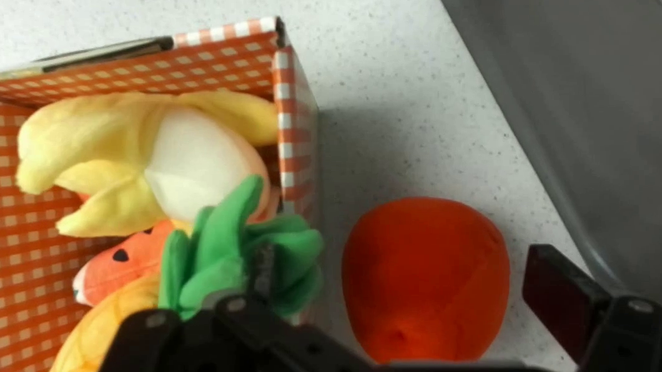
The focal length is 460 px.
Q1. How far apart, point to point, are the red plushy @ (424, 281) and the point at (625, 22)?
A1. about 0.156 metres

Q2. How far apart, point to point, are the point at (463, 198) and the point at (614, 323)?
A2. about 0.142 metres

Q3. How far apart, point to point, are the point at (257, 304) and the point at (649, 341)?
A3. about 0.086 metres

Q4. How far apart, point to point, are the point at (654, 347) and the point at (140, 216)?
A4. about 0.181 metres

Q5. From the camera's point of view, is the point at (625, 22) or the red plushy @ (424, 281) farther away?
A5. the point at (625, 22)

